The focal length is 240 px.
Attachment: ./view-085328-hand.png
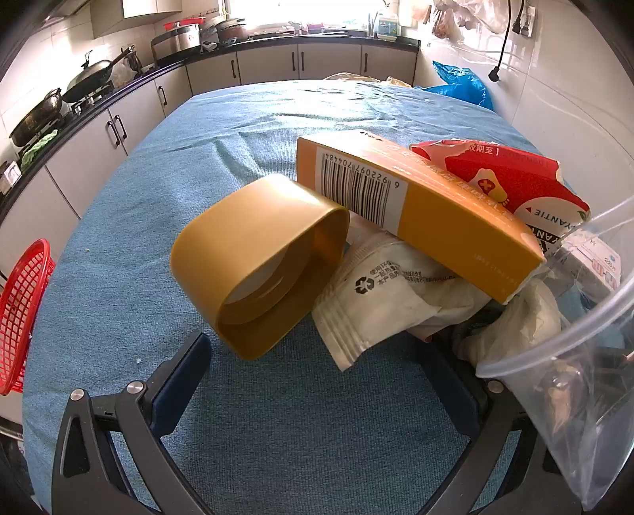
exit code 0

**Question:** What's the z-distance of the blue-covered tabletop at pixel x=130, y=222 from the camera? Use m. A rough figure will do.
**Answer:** 0.16

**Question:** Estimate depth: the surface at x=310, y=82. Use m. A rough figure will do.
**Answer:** 0.38

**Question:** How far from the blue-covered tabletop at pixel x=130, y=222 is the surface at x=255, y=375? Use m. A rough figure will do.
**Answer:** 0.17

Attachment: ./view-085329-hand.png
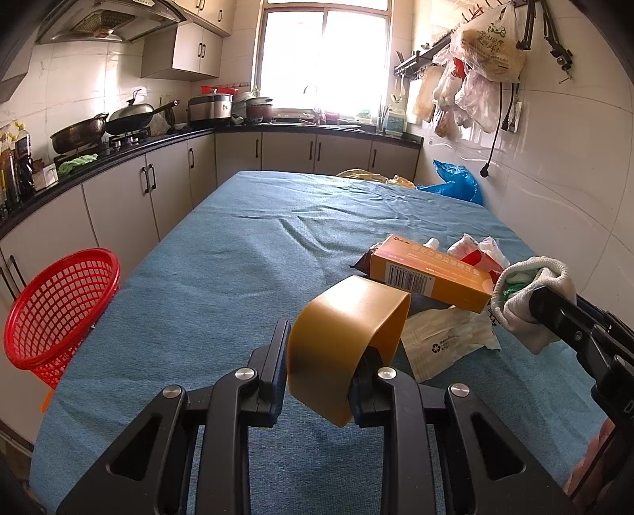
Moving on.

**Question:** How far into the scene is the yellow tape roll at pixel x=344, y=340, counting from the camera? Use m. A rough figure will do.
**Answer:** 0.08

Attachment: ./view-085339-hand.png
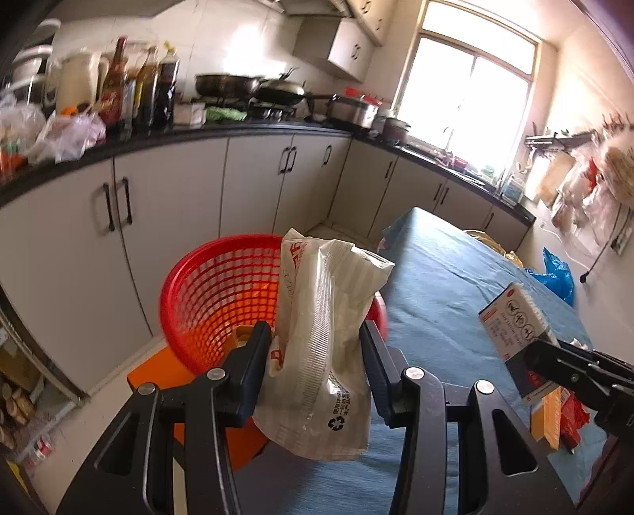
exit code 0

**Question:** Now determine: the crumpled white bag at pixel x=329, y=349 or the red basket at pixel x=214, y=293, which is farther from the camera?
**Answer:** red basket

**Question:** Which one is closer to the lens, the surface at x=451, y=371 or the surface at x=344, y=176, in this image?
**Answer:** surface at x=451, y=371

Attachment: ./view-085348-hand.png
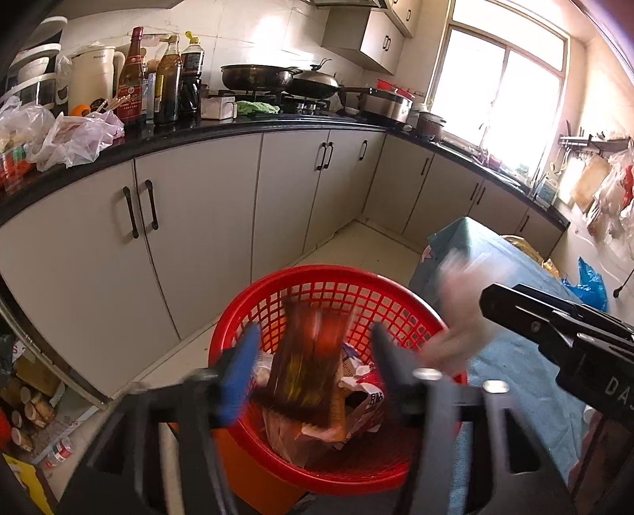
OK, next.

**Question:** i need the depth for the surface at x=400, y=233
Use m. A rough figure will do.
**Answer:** 1.75

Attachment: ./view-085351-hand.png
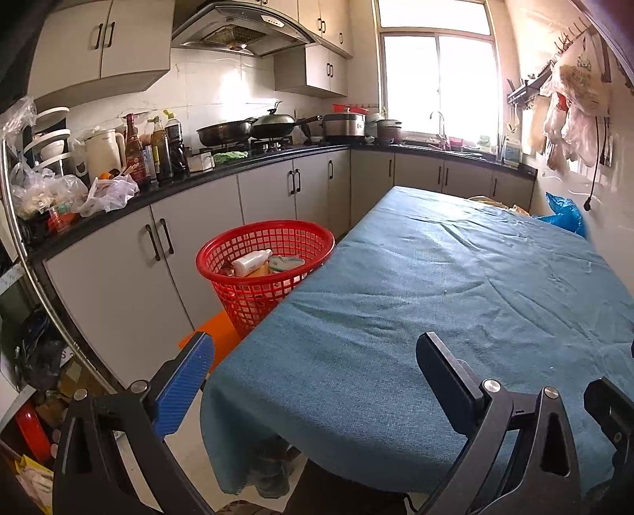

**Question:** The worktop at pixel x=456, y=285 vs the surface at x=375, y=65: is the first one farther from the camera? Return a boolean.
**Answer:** False

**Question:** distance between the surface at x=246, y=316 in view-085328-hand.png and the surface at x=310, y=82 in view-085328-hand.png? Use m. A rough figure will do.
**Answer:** 0.46

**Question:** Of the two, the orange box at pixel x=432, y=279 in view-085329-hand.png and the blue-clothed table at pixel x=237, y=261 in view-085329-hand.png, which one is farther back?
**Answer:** blue-clothed table

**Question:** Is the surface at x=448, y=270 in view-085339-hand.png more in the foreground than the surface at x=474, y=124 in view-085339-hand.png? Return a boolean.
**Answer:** True

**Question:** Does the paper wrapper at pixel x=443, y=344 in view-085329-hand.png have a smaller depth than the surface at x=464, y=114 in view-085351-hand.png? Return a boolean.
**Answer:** True

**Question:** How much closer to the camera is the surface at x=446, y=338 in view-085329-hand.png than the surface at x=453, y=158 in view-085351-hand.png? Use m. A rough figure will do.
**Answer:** 1.23

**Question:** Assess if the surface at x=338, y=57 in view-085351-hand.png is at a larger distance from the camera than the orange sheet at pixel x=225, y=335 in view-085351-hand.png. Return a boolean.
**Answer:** True

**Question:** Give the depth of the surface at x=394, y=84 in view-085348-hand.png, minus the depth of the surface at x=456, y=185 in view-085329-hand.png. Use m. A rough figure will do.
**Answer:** 0.83

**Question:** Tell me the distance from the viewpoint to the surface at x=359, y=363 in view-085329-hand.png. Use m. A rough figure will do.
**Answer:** 0.08

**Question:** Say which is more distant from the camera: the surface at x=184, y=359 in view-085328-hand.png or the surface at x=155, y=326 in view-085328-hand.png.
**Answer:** surface at x=155, y=326 in view-085328-hand.png

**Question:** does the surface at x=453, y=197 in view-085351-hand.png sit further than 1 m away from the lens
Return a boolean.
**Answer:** False

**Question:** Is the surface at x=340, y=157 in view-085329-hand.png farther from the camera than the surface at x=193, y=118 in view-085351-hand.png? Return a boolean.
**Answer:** True

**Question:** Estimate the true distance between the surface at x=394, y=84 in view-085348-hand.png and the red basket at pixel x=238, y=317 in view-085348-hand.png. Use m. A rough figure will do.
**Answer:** 2.32

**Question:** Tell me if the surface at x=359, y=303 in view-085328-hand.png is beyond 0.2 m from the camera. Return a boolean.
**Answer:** False

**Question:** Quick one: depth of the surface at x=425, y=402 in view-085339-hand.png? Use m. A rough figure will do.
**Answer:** 0.06

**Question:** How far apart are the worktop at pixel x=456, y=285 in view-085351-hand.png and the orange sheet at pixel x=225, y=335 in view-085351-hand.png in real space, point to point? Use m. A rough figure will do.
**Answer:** 0.40

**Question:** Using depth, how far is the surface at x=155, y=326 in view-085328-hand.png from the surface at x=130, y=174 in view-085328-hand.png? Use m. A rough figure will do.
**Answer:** 0.21

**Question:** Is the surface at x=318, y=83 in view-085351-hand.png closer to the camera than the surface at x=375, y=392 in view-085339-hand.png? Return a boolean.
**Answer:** False

